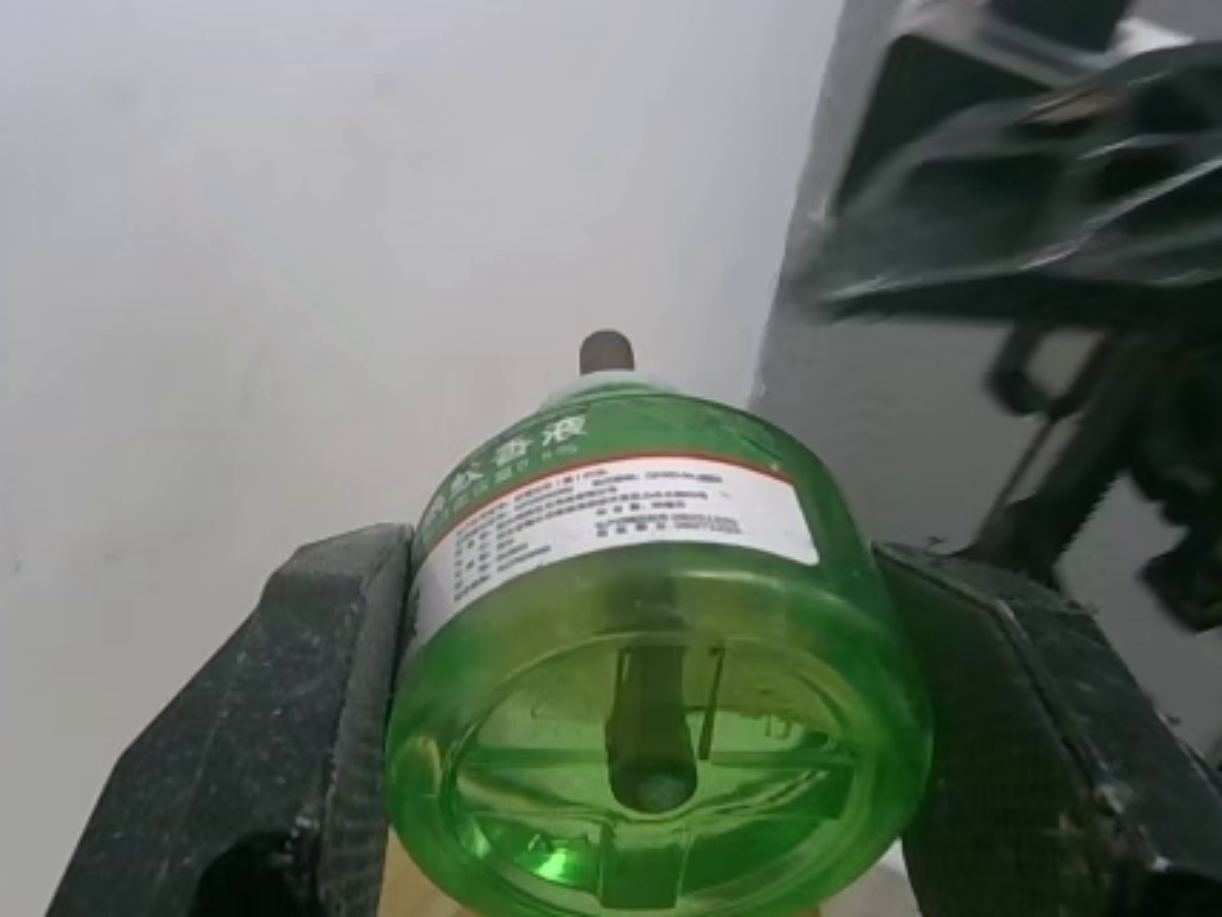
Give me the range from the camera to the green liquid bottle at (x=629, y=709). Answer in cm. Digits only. 8.3
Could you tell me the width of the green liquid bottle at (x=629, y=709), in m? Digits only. 0.046
